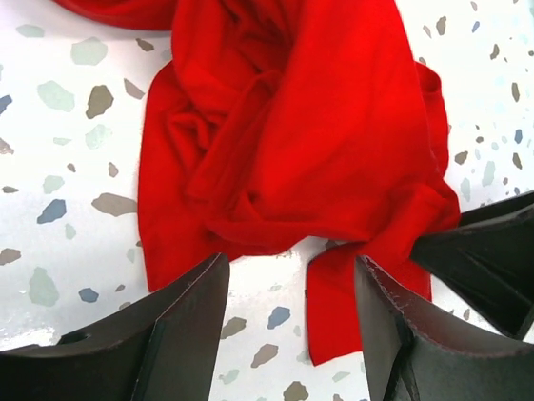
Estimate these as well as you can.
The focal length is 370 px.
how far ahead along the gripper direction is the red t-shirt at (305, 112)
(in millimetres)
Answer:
roughly 77 millimetres
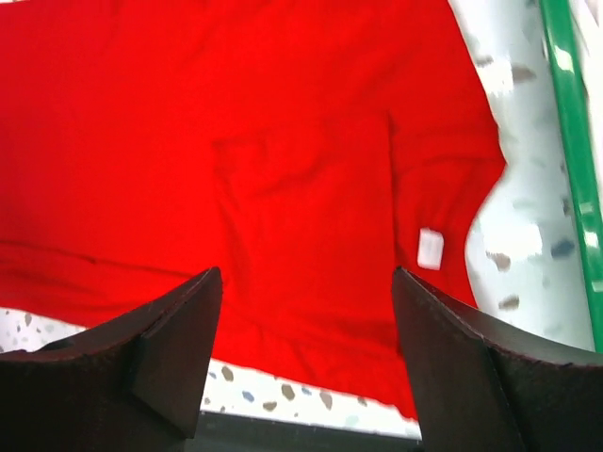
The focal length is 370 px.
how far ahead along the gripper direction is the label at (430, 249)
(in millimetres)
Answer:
roughly 91 millimetres
